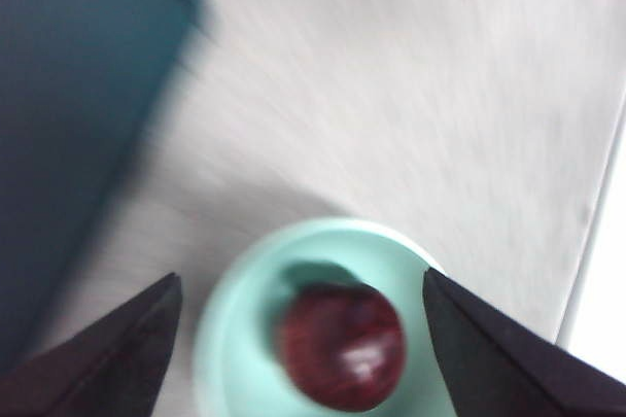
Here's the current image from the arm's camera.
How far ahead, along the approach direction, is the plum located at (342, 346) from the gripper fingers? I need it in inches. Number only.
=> 2.3
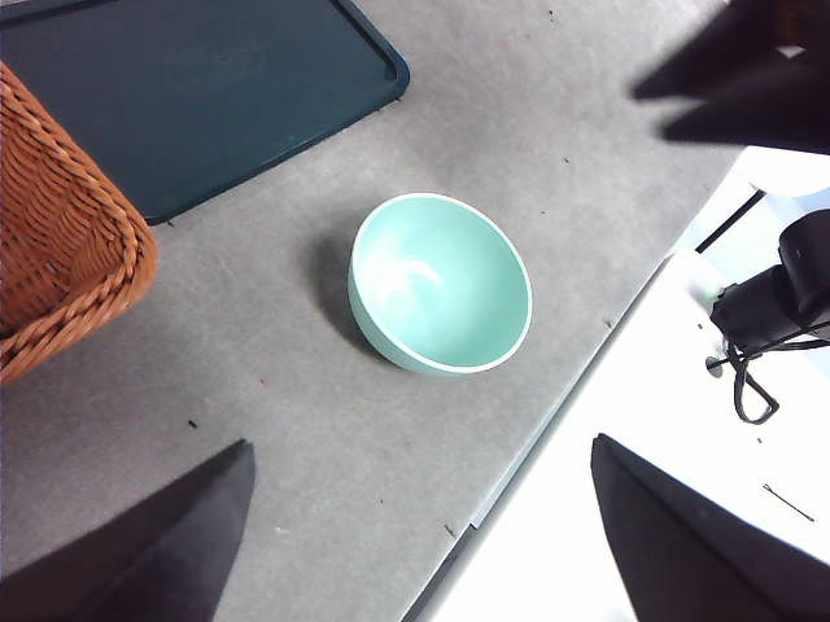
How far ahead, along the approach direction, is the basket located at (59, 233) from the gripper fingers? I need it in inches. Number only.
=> 7.3
